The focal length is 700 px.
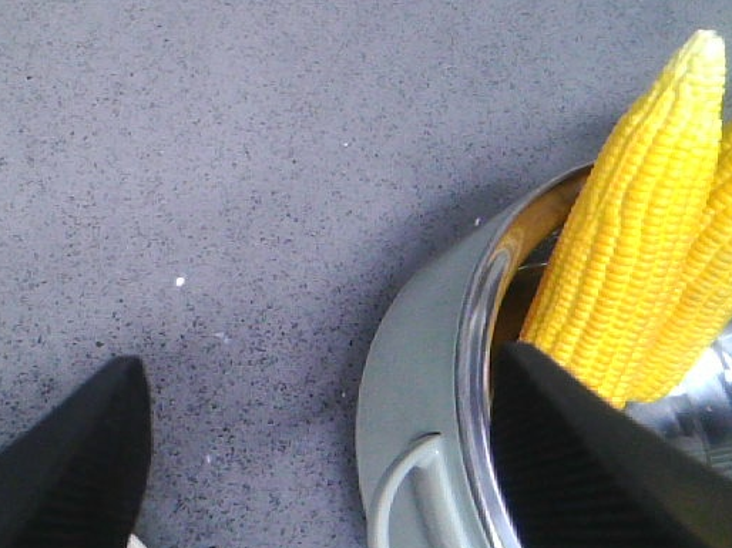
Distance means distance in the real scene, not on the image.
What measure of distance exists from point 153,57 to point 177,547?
0.281 meters

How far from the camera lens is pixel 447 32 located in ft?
1.689

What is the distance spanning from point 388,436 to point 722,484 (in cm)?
21.7

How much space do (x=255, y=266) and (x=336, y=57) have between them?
16.6 centimetres

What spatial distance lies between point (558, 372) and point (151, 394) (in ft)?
0.957

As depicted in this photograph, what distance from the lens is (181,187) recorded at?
0.404 m

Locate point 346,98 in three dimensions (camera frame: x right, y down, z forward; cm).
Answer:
(-1.3, -11.7, 46.3)

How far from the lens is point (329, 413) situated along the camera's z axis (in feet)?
1.270

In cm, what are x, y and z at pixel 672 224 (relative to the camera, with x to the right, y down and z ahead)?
(11.8, -2.0, 28.1)

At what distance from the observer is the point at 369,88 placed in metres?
0.472

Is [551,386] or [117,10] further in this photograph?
[117,10]

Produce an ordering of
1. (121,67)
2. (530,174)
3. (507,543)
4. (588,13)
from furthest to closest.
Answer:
1. (588,13)
2. (530,174)
3. (121,67)
4. (507,543)

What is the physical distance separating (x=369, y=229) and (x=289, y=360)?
97 mm

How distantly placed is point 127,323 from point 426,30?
0.300 metres

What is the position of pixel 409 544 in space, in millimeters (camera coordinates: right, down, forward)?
(16, 99, 272)

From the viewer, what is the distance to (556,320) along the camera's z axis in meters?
0.302

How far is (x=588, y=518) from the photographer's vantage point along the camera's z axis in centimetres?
8.8

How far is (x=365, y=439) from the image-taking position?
31.4 centimetres

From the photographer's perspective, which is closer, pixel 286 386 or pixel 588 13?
pixel 286 386

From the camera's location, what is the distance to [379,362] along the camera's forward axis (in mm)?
322

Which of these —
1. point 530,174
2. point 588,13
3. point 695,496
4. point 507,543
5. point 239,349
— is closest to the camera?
point 695,496

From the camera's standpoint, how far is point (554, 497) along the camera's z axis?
0.099 metres

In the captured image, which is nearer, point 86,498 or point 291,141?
point 86,498
